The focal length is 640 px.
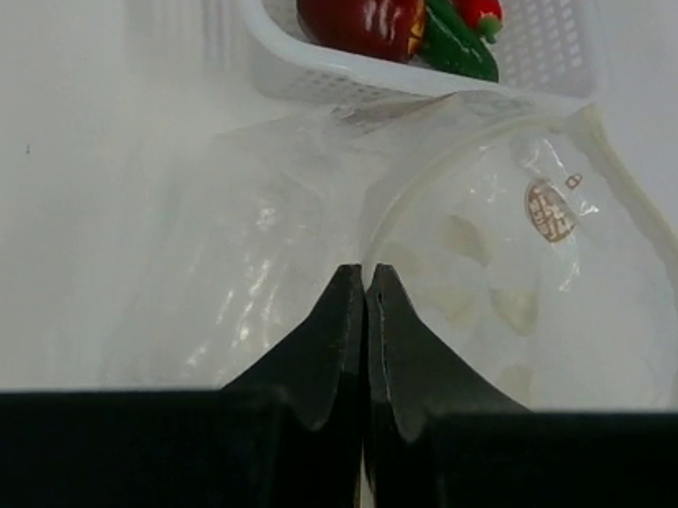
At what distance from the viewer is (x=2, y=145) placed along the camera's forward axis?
354 mm

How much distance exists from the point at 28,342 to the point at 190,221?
10.8 cm

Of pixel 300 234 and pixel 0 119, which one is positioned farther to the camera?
pixel 300 234

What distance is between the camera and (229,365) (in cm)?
37.4

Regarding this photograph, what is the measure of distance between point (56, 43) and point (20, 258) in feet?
0.440

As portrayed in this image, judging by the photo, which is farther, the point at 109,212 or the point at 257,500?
the point at 109,212

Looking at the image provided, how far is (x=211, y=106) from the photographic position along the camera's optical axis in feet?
1.351

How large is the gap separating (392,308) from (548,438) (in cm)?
8.1

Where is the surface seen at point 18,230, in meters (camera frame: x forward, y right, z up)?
(0.346, -0.170, 0.013)

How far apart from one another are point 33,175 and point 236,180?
115 millimetres

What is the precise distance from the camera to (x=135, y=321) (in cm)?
35.9

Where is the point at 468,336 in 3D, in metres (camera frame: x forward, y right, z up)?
(0.158, 0.032, -0.020)

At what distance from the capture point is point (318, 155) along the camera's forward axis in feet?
1.426

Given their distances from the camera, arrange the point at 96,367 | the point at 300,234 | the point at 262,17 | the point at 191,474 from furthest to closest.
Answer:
the point at 300,234, the point at 96,367, the point at 262,17, the point at 191,474

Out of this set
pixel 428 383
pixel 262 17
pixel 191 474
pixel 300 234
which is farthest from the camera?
pixel 300 234

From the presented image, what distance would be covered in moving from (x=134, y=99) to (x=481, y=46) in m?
0.248

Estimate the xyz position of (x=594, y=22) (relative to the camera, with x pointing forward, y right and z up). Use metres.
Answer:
(0.438, 0.183, 0.165)

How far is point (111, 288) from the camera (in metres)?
0.358

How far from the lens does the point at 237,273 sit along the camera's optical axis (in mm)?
390

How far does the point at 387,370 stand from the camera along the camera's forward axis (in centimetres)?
8.7

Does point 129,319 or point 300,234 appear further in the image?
point 300,234

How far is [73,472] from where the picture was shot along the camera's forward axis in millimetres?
33

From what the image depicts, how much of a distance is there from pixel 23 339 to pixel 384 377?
0.986ft
